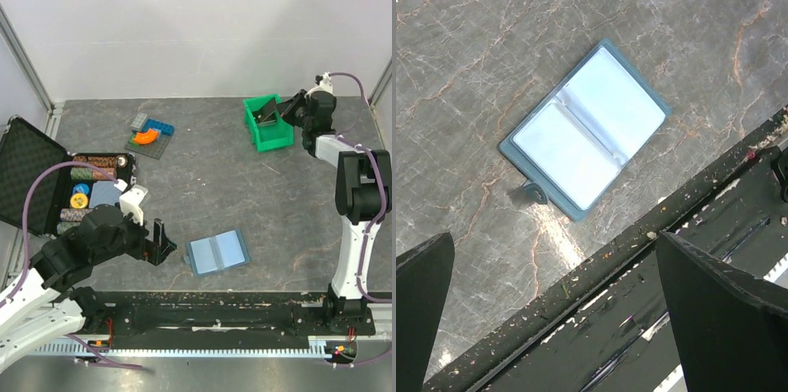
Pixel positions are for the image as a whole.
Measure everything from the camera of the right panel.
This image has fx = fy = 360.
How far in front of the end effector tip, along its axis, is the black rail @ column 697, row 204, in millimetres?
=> About 168 mm.
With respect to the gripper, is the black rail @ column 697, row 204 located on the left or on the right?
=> Right.
